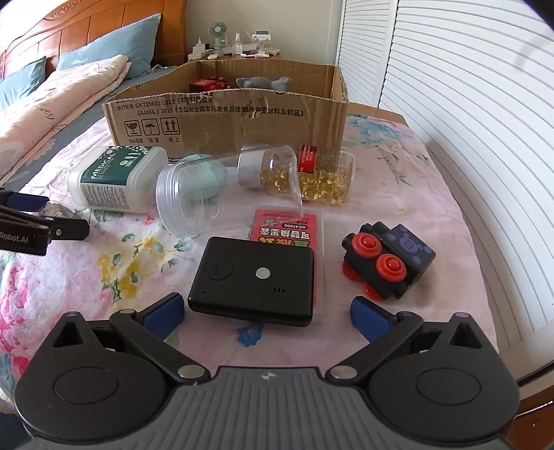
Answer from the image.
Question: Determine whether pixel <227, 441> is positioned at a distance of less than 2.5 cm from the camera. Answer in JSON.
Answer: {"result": false}

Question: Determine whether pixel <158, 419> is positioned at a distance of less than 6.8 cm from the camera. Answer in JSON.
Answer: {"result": true}

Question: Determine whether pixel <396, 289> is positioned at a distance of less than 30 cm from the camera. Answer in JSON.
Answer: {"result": true}

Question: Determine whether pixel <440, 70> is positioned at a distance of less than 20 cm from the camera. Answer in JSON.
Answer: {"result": false}

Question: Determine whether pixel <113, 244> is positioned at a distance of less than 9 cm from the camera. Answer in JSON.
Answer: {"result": false}

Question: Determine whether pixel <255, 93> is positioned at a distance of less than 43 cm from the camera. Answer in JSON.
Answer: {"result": true}

